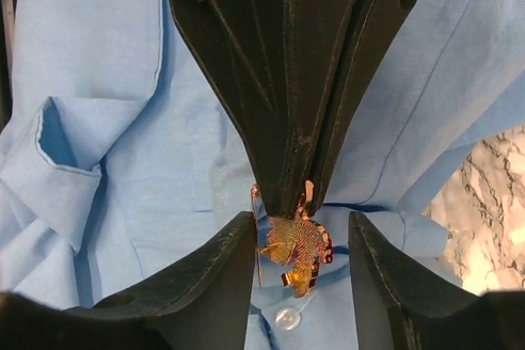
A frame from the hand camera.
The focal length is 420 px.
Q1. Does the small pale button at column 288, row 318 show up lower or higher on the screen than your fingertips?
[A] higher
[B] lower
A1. B

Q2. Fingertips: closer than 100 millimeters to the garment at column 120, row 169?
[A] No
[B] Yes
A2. A

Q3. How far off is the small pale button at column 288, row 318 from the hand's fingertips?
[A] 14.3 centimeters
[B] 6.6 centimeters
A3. B

